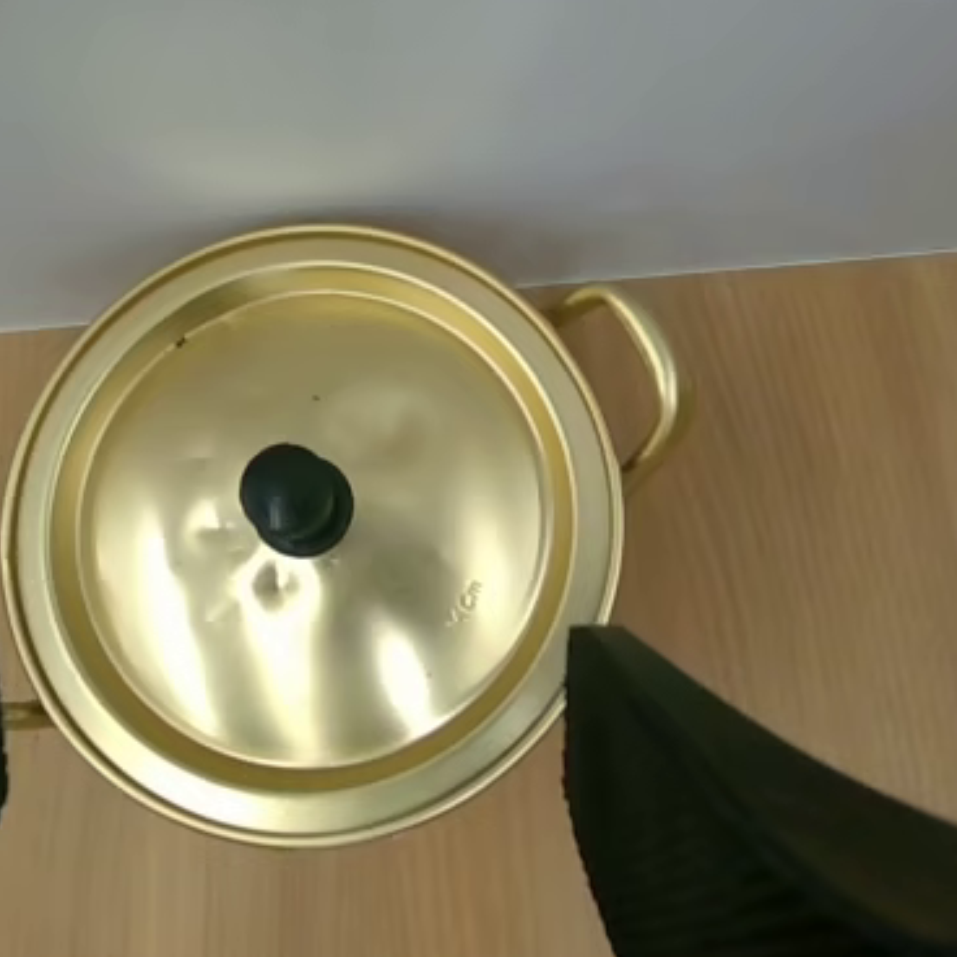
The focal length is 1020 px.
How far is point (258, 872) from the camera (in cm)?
32.8
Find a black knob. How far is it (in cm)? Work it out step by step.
Pixel: (295, 492)
Edge pixels: (254, 457), (337, 540)
Apparent size = sqrt((337 - 254)^2 + (540 - 457)^2) = 117 px
Actual size ≈ 3.1 cm
Depth = focal length * actual size / apparent size = 1020 * 3.1 / 117 = 27.0 cm
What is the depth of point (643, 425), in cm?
34.7
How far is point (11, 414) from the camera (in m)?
0.380
